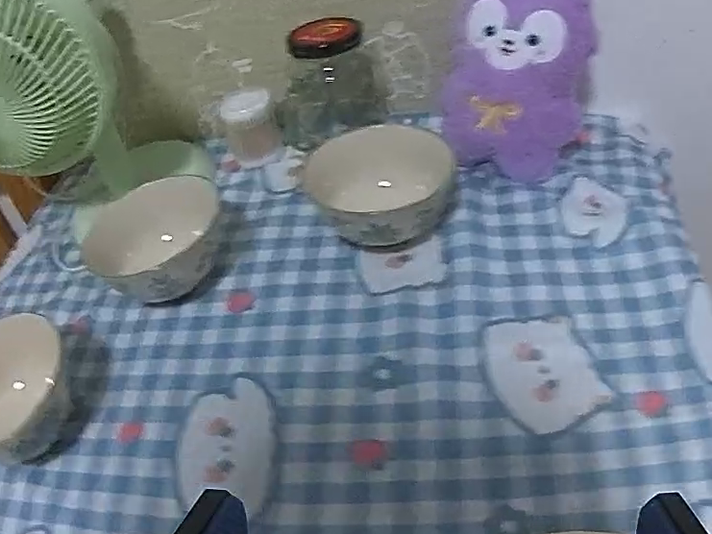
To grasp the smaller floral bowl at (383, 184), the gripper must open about 12 centimetres.
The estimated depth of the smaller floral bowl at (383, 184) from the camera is 50 centimetres.
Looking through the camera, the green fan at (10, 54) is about 31 centimetres away.
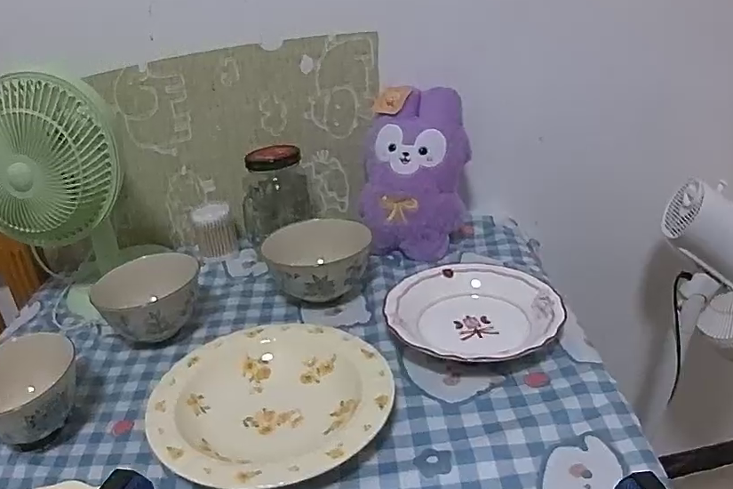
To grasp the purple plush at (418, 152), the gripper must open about 12 centimetres.
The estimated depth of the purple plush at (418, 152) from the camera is 64 centimetres.
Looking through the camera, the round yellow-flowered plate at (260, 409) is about 46 centimetres away.
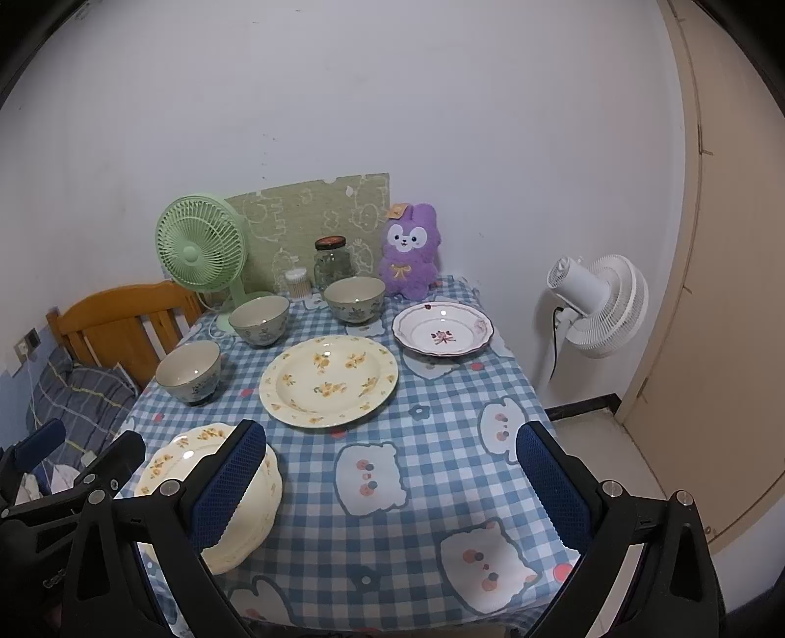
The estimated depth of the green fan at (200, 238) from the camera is 46 centimetres.
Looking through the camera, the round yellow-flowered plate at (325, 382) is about 46 centimetres away.
